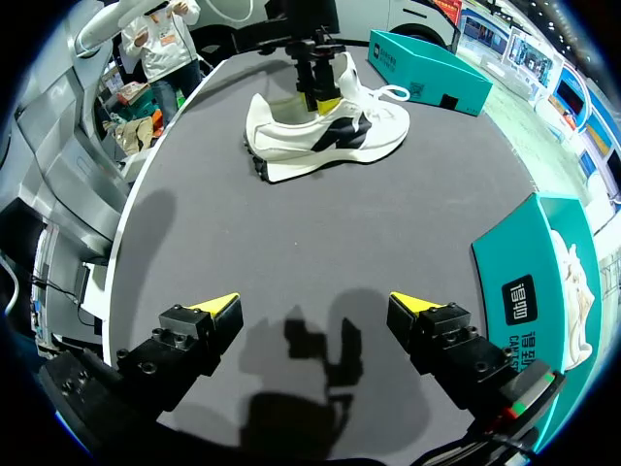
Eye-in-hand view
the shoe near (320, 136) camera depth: 25.5 cm
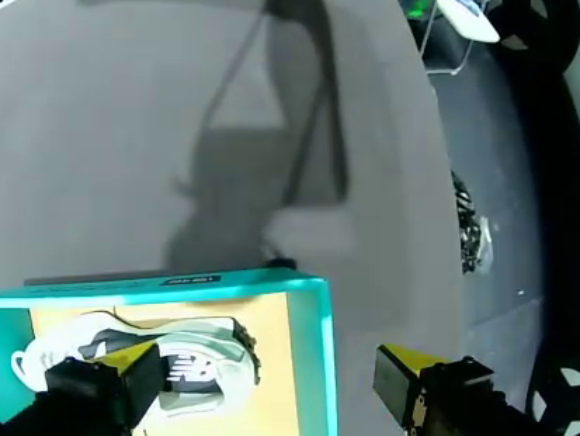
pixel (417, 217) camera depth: 40.1 cm
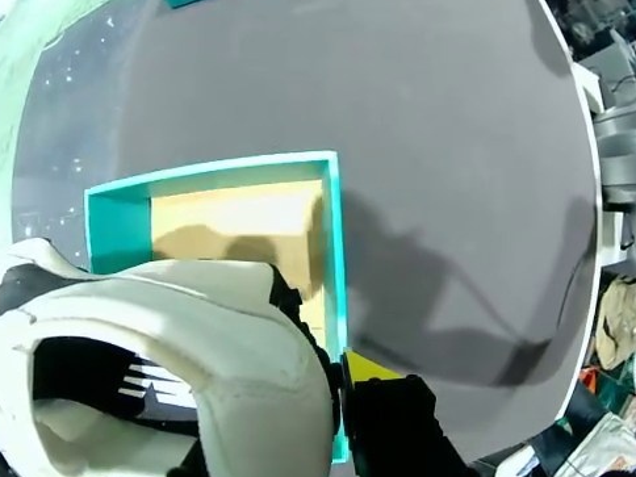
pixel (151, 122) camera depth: 37.4 cm
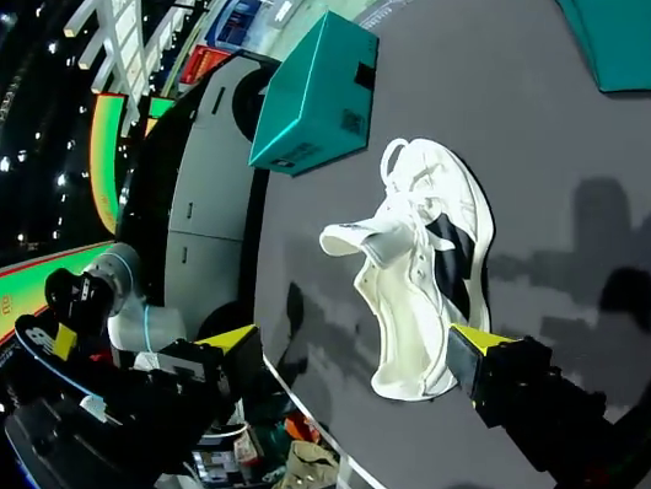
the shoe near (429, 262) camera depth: 20.4 cm
